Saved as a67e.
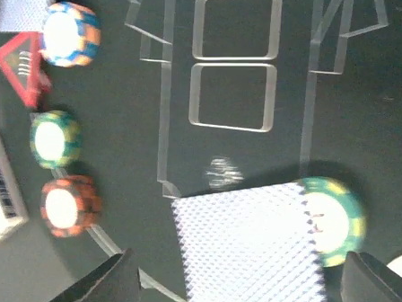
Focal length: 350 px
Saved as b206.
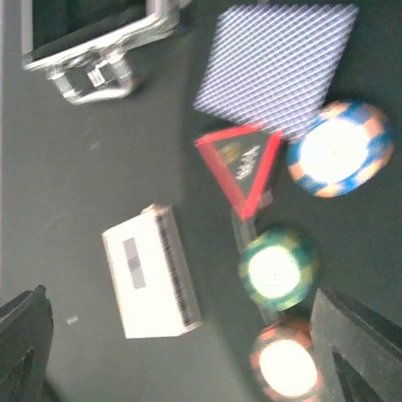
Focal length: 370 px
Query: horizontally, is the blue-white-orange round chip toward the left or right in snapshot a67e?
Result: Left.
